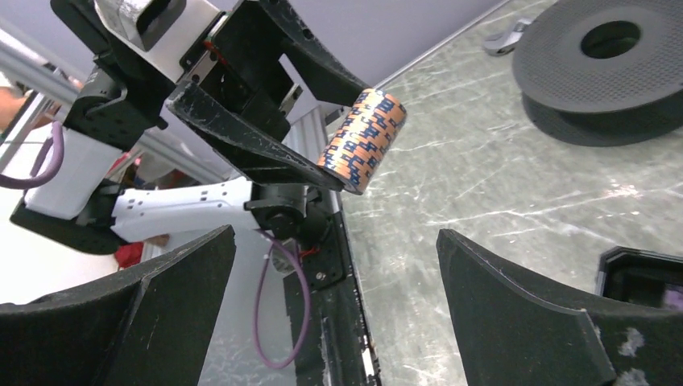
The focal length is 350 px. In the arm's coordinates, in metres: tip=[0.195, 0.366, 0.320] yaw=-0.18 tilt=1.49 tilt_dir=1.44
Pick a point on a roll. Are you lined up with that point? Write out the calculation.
Roll: pixel (354, 153)
Going straight down, the gripper lands at: (502, 351)
Offset right in the picture ≈ -0.015 m
Offset up in the picture ≈ 0.085 m
Picture right, in the arm's axes = (cos(yaw), sin(yaw)) = (cos(-0.18), sin(-0.18)) = (0.984, -0.179)
Picture up, in the arm's axes = (-sin(yaw), cos(yaw)) = (0.179, 0.984)
Move = offset right × picture right + offset up × picture up = -0.015 × (0.984, -0.179) + 0.085 × (0.179, 0.984) = (0.000, 0.086) m
New position = tip + move = (0.195, 0.366) + (0.000, 0.086) = (0.195, 0.452) m
Length of the move = √(0.000² + 0.086²) = 0.086 m
Lined up (within 0.02 m)? 0.086 ≥ 0.02, so no
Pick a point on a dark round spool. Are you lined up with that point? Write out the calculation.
Dark round spool: pixel (598, 59)
Going straight down, the gripper lands at: (502, 351)
Offset right in the picture ≈ 0.183 m
Offset up in the picture ≈ 0.266 m
Picture right, in the arm's axes = (cos(yaw), sin(yaw)) = (cos(-0.18), sin(-0.18)) = (0.984, -0.179)
Picture up, in the arm's axes = (-sin(yaw), cos(yaw)) = (0.179, 0.984)
Move = offset right × picture right + offset up × picture up = 0.183 × (0.984, -0.179) + 0.266 × (0.179, 0.984) = (0.228, 0.229) m
New position = tip + move = (0.195, 0.366) + (0.228, 0.229) = (0.423, 0.595) m
Length of the move = √(0.228² + 0.229²) = 0.323 m
Lined up (within 0.02 m)? 0.323 ≥ 0.02, so no
